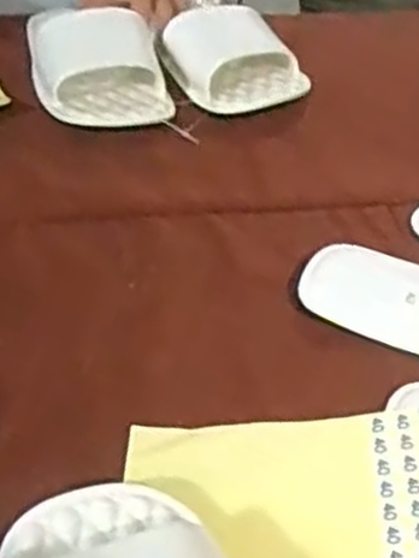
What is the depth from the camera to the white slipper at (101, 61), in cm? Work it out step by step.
Opposite edges: (31, 71), (163, 72)
True size across the view ≈ 11.3 cm
Size in pixels = √((163 − 31)² + (72 − 71)²) = 132 px
Focal length ≈ 880 px
Distance = focal length × true size / size in pixels = 880 × 11.3 / 132 = 75.3 cm
